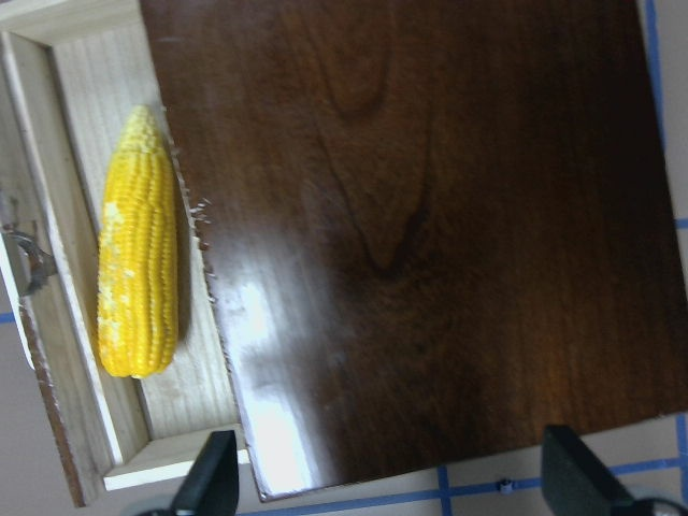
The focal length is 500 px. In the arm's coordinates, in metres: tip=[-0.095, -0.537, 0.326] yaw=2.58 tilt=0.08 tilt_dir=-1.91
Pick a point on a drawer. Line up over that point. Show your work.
Drawer: pixel (77, 69)
Going straight down, the gripper lands at: (374, 354)
Error right in the picture: about -0.213 m
Error up in the picture: about 0.197 m
Picture right, in the arm's axes = (cos(yaw), sin(yaw)) = (cos(2.58), sin(2.58)) = (-0.846, 0.533)
Picture up, in the arm's axes = (-sin(yaw), cos(yaw)) = (-0.533, -0.846)
Move = error right * picture right + error up * picture up = -0.213 * (-0.846, 0.533) + 0.197 * (-0.533, -0.846) = (0.075, -0.280) m
New position = tip + move = (-0.095, -0.537) + (0.075, -0.280) = (-0.020, -0.817) m
Distance to move = sqrt(0.075^2 + (-0.280)^2) = 0.290 m
Lined up already (within 0.02 m)? 0.290 >= 0.02, so no
